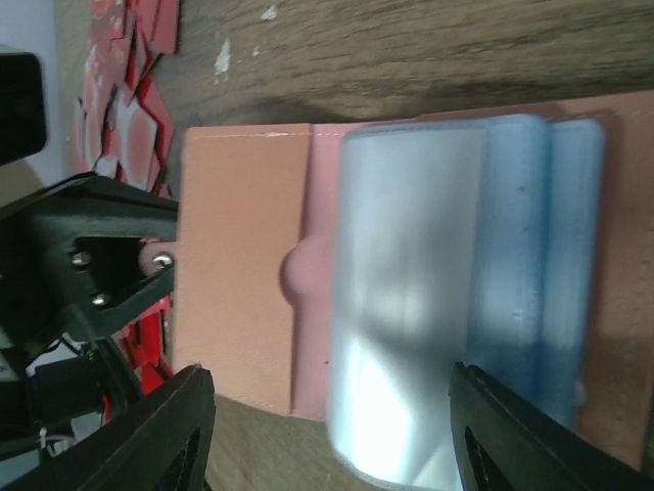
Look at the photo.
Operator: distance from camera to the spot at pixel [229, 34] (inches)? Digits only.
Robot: 7.5
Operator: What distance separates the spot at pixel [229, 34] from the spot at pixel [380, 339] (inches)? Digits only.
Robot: 6.5
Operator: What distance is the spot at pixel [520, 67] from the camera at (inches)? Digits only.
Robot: 3.6
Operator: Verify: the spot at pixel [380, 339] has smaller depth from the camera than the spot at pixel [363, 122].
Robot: Yes.
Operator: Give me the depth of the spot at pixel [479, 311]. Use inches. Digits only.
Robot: 3.5
